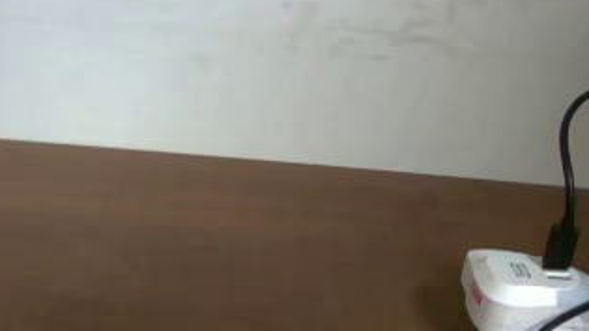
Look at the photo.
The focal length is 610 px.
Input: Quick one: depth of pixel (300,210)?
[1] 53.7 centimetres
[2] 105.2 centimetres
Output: 1
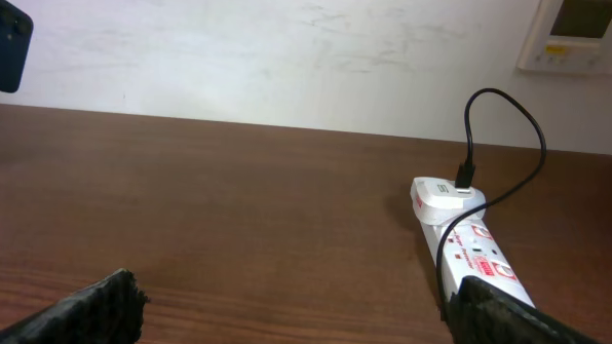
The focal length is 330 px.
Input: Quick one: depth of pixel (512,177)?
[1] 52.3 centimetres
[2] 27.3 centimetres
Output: 1
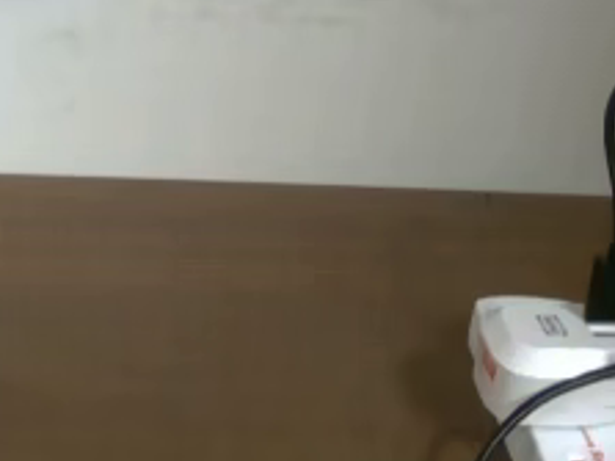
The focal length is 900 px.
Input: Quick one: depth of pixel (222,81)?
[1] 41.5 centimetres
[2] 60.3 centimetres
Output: 2
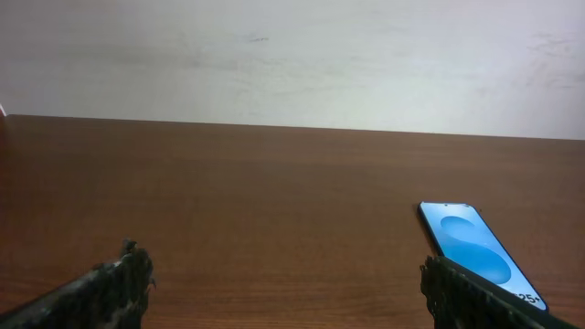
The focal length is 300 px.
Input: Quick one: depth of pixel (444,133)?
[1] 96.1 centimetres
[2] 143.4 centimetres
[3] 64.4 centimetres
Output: 3
